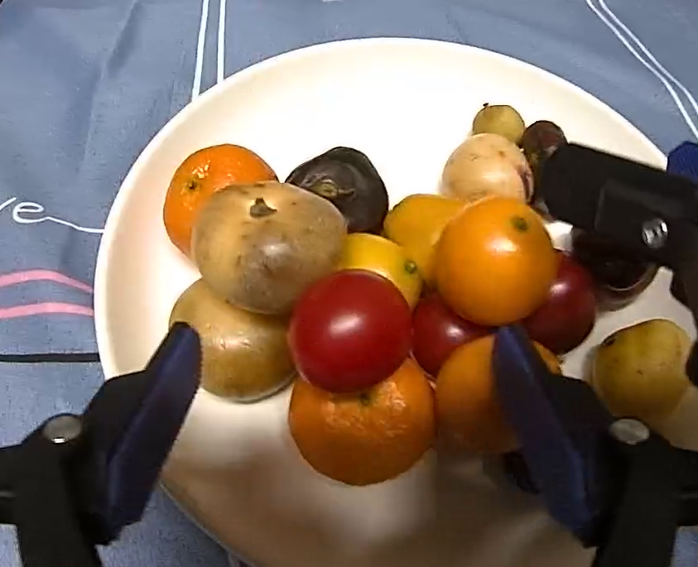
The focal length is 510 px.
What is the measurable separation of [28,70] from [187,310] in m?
0.23

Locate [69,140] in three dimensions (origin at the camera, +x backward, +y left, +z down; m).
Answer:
(-0.231, 0.148, -0.070)

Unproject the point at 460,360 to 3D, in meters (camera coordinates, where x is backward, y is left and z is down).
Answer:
(-0.139, -0.031, 0.022)

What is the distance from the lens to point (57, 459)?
0.223 ft

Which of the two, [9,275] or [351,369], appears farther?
[9,275]

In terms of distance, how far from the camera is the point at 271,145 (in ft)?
0.74

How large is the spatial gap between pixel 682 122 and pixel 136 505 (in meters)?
0.35

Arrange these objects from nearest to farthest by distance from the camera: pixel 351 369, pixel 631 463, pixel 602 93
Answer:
pixel 631 463 < pixel 351 369 < pixel 602 93

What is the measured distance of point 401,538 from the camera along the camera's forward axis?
14.7 cm

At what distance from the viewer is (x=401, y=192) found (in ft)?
0.73

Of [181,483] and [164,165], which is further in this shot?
[164,165]

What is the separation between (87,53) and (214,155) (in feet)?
0.60

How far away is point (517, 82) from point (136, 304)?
21.0 centimetres

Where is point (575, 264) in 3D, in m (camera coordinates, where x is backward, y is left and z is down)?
(-0.164, -0.078, -0.004)

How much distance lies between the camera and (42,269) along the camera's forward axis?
18.0cm

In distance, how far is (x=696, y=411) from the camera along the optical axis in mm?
154

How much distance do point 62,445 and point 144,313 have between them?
4.00 inches

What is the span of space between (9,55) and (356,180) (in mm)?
275

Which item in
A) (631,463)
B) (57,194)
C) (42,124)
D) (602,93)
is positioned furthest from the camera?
(602,93)

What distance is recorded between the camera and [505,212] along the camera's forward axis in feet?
0.45

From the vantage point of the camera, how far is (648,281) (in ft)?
0.58

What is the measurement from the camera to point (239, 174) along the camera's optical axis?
17.0 cm

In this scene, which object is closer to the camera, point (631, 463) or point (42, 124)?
point (631, 463)
